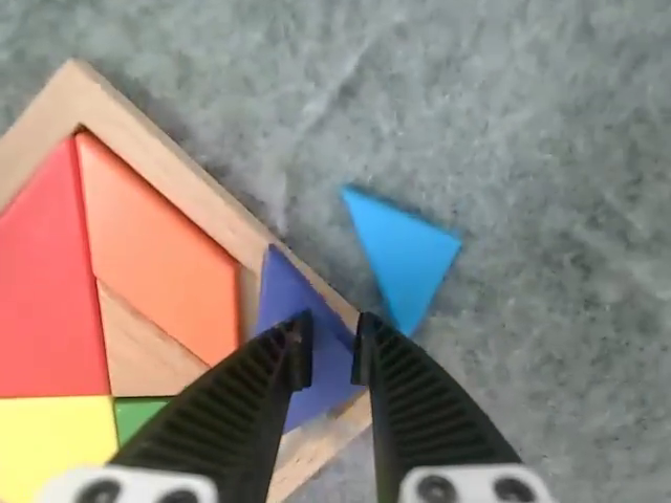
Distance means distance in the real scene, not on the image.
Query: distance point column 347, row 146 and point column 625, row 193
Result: 77 mm
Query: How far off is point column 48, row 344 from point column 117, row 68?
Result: 74 mm
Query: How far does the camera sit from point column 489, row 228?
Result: 129 mm
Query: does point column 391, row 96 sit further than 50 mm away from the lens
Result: Yep
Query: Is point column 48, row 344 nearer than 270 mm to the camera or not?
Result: Yep
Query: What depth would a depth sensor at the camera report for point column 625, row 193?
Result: 129 mm
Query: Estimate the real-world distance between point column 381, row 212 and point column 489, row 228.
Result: 33 mm
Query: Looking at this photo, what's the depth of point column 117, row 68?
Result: 112 mm
